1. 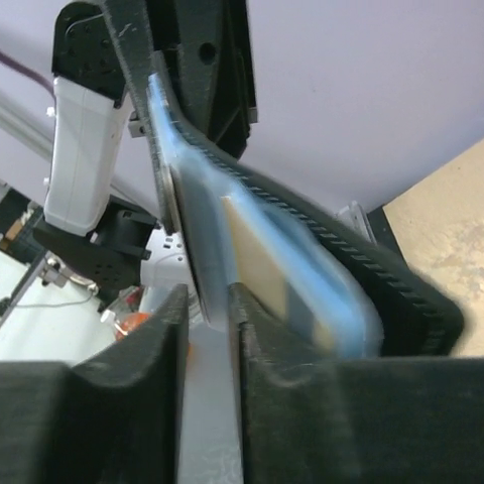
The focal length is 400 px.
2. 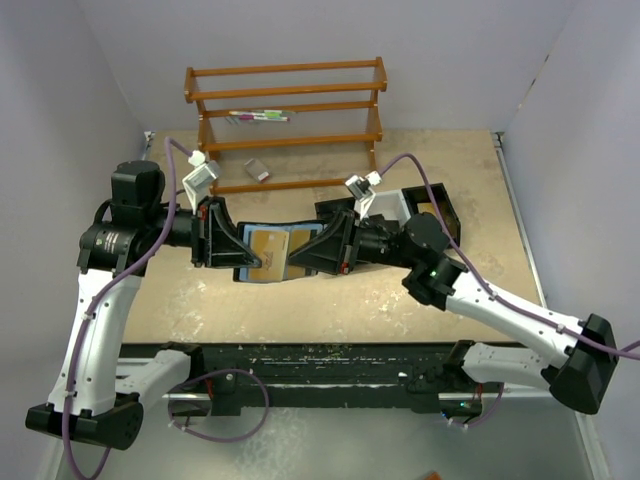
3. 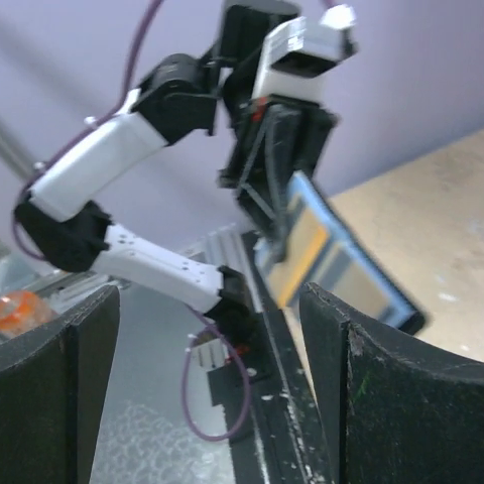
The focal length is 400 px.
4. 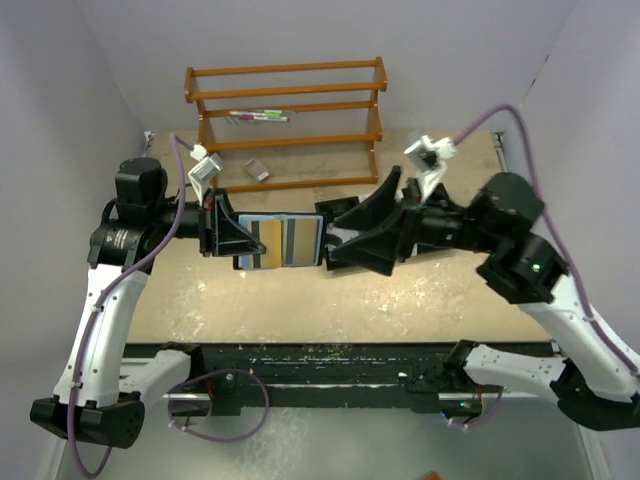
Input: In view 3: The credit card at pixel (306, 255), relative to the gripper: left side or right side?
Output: Right.
